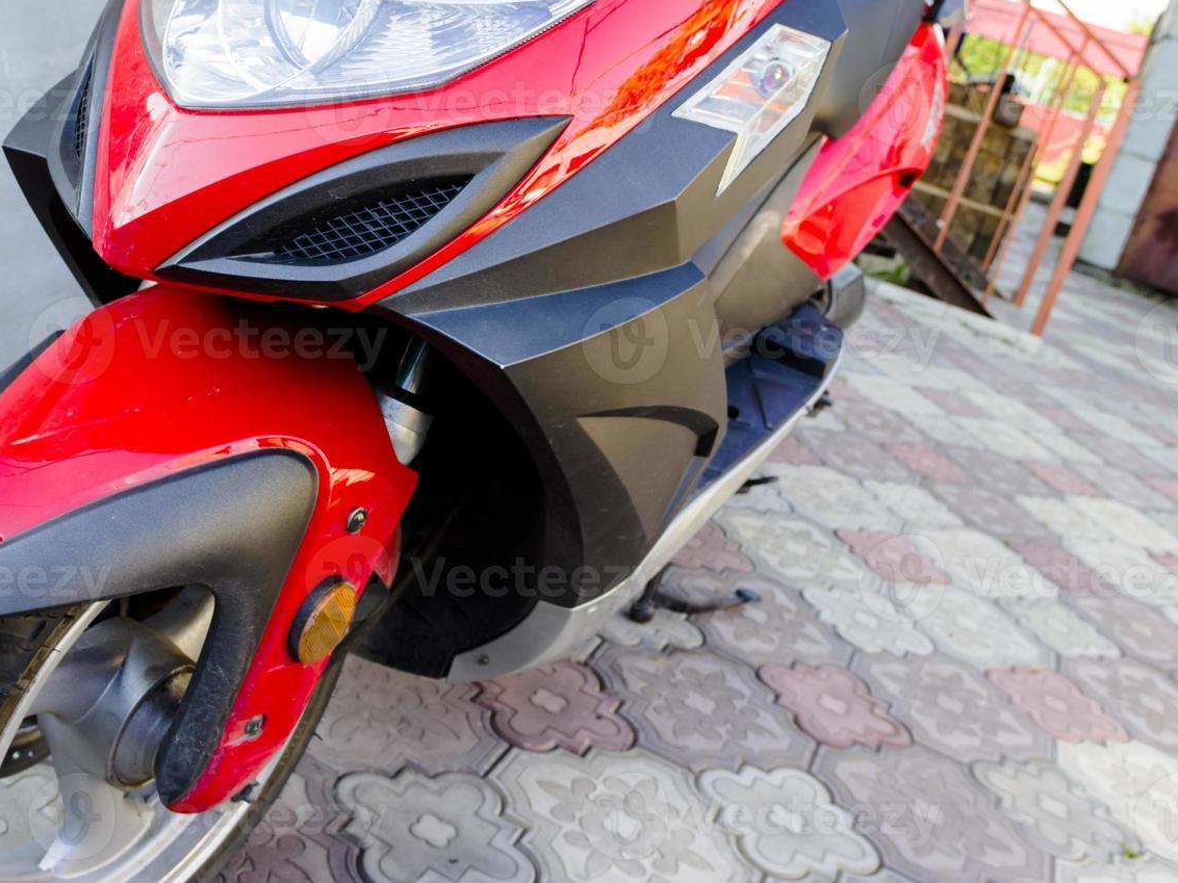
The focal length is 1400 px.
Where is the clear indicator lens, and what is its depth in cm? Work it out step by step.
Position in the image: (761, 94)
Edge pixels: (719, 191), (813, 35)
Span in pixels = √((813 - 719)² + (191 - 35)²) = 182 px
Real span ≈ 11.2 cm
Depth = focal length · real span / span in pixels = 1400 · 11.2 / 182 = 86.2 cm
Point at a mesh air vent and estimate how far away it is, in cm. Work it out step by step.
Position in the image: (359, 226)
Edge pixels: (248, 258), (466, 183)
Span in pixels = √((466 - 248)² + (258 - 183)²) = 231 px
Real span ≈ 12.1 cm
Depth = focal length · real span / span in pixels = 1400 · 12.1 / 231 = 73.3 cm
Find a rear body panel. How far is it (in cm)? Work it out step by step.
Position in the image: (872, 162)
Edge pixels: (808, 263), (945, 46)
Span in pixels = √((945 - 808)² + (263 - 46)²) = 257 px
Real span ≈ 23.4 cm
Depth = focal length · real span / span in pixels = 1400 · 23.4 / 257 = 127.5 cm
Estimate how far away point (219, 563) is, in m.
0.73
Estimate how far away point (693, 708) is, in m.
1.28
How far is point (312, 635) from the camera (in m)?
0.79
